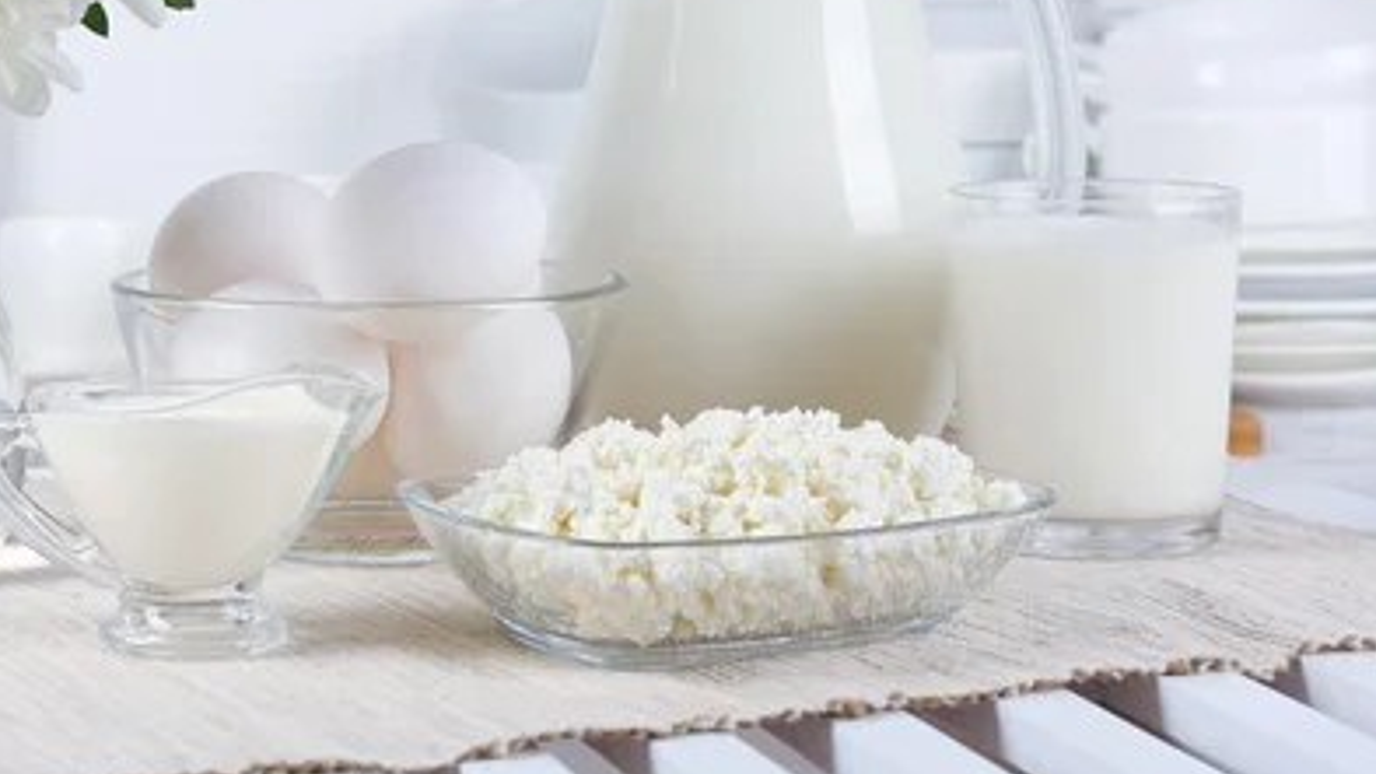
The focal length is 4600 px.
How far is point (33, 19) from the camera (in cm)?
114.5
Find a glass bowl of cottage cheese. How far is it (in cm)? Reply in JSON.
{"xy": [723, 537], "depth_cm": 105.9}
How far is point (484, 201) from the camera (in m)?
1.20
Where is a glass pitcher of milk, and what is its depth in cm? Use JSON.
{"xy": [779, 106], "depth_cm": 127.9}
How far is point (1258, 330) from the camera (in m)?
1.63
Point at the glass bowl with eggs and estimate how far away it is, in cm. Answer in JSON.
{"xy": [379, 316], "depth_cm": 118.2}
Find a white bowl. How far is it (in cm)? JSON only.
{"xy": [1321, 159], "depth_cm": 169.3}
